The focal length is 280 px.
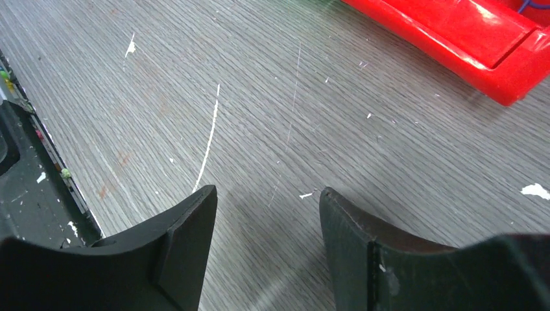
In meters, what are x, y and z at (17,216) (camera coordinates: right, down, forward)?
(-0.194, 0.044, 0.211)

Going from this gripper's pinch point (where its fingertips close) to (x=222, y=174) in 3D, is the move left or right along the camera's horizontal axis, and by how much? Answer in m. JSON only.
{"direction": "left", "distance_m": 0.027}

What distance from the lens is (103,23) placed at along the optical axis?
250 mm

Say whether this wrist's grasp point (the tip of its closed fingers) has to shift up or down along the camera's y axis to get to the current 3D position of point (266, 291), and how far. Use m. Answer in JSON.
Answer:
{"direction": "down", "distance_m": 0.052}

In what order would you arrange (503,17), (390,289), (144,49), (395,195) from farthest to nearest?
(144,49) > (395,195) > (503,17) > (390,289)

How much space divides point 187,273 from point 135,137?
137 mm

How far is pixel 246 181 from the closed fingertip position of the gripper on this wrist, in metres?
0.023

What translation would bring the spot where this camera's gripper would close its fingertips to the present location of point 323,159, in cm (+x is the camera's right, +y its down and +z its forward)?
(3.2, -1.8, 1.0)

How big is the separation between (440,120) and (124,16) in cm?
26.1

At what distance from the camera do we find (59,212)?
0.202m

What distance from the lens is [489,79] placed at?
0.117 metres

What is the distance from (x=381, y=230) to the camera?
85 millimetres

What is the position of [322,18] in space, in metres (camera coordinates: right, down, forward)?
(0.034, -0.094, 0.186)

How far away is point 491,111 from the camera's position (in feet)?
0.465

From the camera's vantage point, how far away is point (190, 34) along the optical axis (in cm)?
21.6

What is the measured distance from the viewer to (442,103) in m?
0.149

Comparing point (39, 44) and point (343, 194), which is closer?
point (343, 194)

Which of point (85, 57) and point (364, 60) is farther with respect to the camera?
point (85, 57)

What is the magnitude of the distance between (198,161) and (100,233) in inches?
3.49

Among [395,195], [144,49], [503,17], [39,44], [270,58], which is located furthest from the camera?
[39,44]

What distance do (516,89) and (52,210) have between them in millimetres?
284

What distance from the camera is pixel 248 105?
7.19 inches

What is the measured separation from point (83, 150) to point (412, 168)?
22.9 centimetres

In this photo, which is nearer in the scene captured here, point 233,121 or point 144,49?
point 233,121

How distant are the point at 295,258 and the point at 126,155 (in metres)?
0.139

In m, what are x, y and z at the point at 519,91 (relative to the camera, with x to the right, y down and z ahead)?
(0.099, -0.027, 0.111)

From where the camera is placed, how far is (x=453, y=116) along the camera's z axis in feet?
0.480
